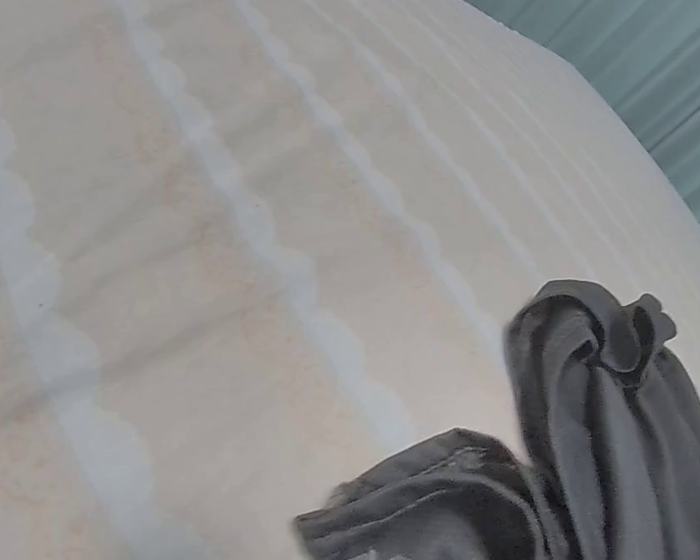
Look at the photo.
Does the point at (x=321, y=370) lie beyond 32 cm of the camera? (Y/N) Answer: N.
camera to the point at (x=520, y=252) distance pls
Report lengths in cm. Answer: 24.3 cm.
Now find how far the point at (x=659, y=234) is from the point at (x=194, y=439). Report lengths in cm. Answer: 61.2 cm.
Tell me the distance from the viewpoint to the point at (x=306, y=315). Report lengths in cm. Answer: 14.2 cm.
Say the depth of the point at (x=659, y=234). Report lengths in cm. Answer: 50.0 cm.
Estimate the distance from the camera to the point at (x=194, y=439). Report lengths in cm. Answer: 10.2 cm.
